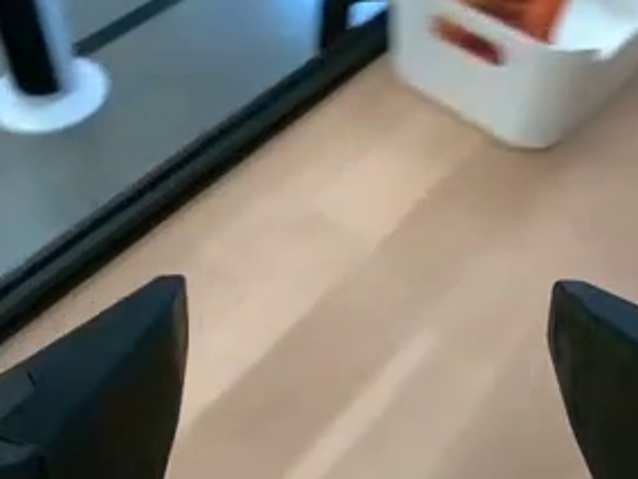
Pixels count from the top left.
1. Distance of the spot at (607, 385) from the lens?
9.2 centimeters
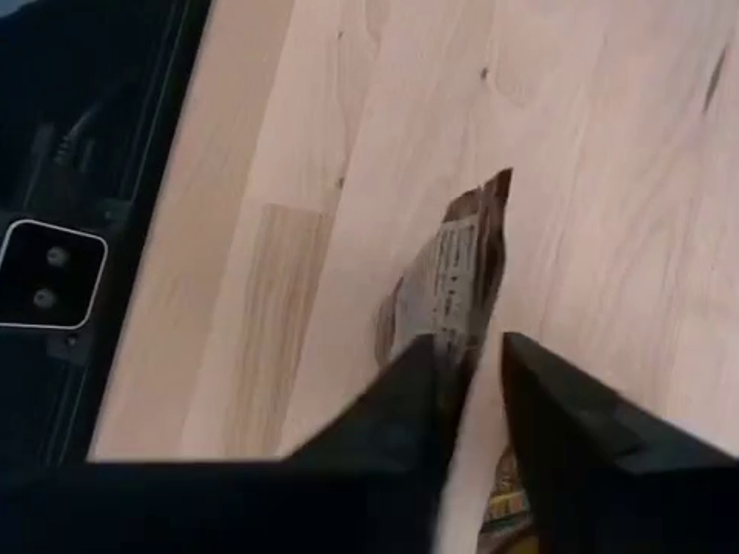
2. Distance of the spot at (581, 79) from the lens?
18.5 centimeters
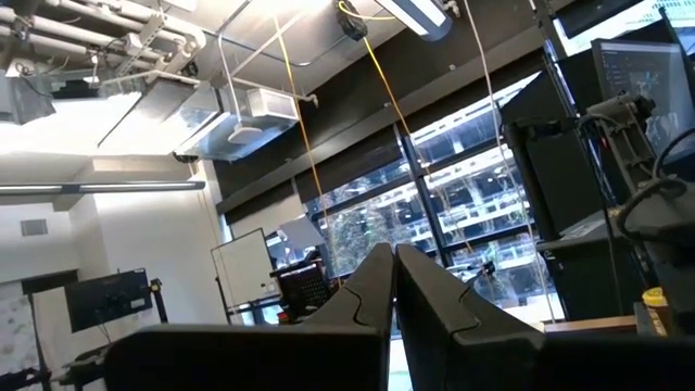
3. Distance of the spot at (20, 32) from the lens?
223.6 centimeters
